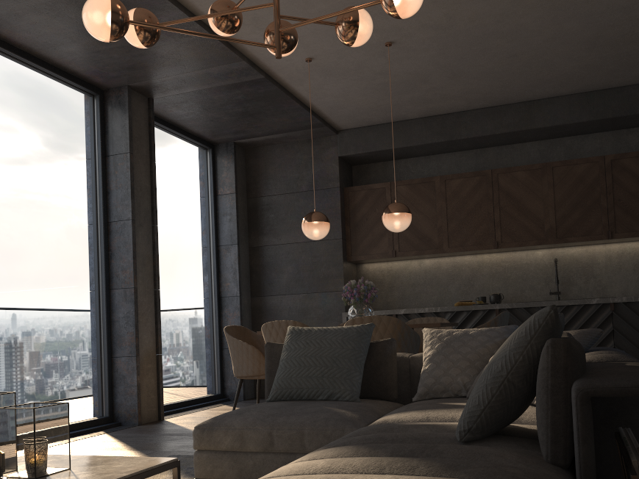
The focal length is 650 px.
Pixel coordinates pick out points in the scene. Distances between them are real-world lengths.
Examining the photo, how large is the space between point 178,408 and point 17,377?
2049mm

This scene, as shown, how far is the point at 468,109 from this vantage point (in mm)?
7069

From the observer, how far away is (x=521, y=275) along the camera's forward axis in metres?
7.14

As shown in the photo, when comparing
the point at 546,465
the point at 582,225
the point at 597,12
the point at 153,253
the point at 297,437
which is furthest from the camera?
the point at 582,225

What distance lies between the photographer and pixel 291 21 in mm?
5026

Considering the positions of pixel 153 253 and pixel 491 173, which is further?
pixel 491 173

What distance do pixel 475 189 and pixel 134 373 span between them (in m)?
4.01

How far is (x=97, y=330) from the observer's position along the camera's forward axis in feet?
18.6

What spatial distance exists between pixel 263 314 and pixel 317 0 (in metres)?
3.98

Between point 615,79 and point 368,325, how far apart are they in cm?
436

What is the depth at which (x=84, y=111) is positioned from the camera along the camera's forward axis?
586 centimetres

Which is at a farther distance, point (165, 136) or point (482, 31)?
point (165, 136)

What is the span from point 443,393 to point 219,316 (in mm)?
4701

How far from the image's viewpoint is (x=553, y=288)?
7002mm

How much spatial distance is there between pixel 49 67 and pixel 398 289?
4.27 m

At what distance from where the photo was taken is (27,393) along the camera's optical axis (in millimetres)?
4868

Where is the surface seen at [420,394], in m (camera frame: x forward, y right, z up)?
(3.20, 0.51, -0.78)

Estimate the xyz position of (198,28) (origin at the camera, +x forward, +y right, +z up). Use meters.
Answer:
(4.97, -0.88, 1.54)

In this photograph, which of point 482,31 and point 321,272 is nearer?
point 482,31

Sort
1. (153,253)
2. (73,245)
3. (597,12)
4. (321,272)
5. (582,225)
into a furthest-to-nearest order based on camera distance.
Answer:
1. (321,272)
2. (582,225)
3. (153,253)
4. (73,245)
5. (597,12)

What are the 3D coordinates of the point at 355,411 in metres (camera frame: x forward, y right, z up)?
(2.96, 0.17, -0.80)

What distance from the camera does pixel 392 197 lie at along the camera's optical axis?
7.44 meters

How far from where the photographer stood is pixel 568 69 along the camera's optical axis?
20.0 feet
